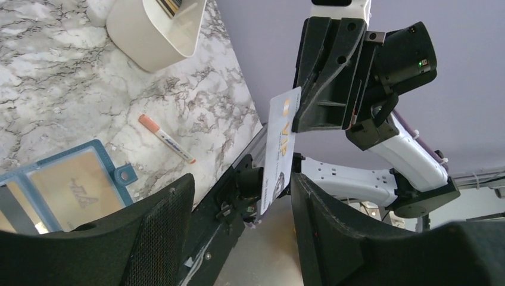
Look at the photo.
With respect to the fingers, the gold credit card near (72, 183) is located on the left.
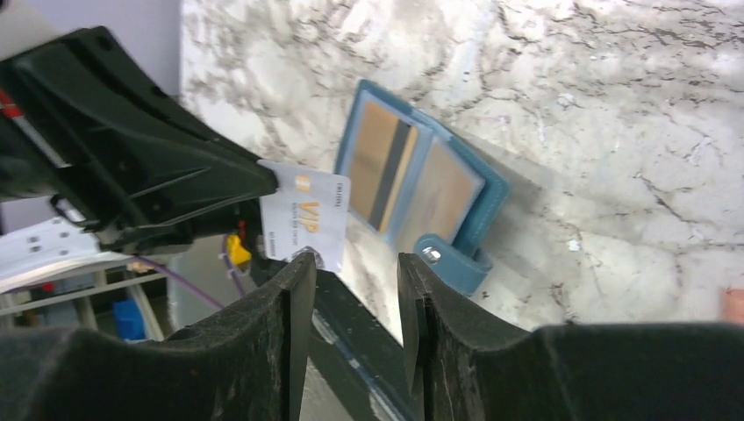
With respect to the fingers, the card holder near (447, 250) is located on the right.
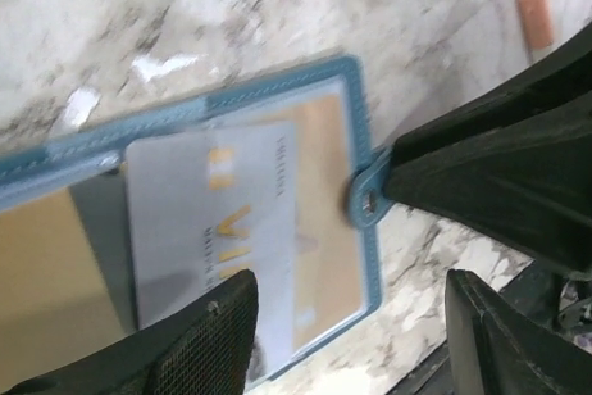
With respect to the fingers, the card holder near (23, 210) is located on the left.
